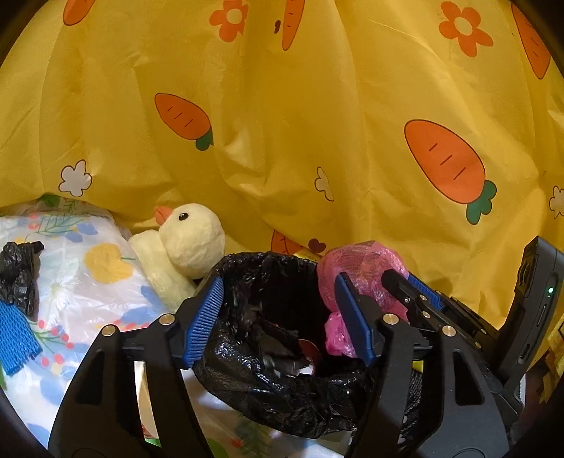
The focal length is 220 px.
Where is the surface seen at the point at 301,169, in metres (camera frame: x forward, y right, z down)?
(0.382, 0.041, -0.101)

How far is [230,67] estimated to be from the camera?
0.26 meters

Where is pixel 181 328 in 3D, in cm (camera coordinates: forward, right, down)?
(7.5, -4.1, 4.3)

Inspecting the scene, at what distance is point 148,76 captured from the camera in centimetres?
26.6

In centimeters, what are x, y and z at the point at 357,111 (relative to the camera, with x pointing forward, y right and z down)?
(24.1, 10.3, -14.9)

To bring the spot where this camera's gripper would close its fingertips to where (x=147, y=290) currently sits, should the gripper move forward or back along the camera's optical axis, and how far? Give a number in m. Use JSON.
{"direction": "forward", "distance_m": 0.109}

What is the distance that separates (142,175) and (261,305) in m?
0.34

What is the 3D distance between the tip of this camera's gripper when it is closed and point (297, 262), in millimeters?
202

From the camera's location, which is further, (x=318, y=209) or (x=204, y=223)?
(x=318, y=209)

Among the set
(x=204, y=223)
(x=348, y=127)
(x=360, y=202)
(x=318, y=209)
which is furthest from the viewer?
(x=318, y=209)

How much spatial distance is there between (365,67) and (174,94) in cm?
32.2

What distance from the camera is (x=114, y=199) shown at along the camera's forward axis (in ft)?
1.04

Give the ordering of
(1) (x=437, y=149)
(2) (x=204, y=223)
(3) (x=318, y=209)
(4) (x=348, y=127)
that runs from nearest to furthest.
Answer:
(1) (x=437, y=149) < (4) (x=348, y=127) < (2) (x=204, y=223) < (3) (x=318, y=209)

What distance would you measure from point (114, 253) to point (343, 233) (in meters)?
0.38

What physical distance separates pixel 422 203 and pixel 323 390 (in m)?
0.26

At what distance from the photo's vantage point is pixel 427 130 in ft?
0.64

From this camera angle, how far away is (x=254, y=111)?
349 mm

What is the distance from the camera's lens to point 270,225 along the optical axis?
0.46 metres

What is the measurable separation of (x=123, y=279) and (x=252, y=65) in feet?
1.30

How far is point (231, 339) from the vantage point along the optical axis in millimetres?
151

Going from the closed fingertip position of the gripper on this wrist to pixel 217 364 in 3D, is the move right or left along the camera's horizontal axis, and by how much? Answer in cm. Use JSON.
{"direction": "left", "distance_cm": 4.8}

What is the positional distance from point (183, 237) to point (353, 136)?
302mm

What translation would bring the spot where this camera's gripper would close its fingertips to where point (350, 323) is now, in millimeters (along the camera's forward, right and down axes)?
(-35, 36, 15)

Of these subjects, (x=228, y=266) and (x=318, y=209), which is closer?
(x=228, y=266)

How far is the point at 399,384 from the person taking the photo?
44 mm

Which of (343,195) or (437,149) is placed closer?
(437,149)

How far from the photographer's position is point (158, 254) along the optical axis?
0.33m
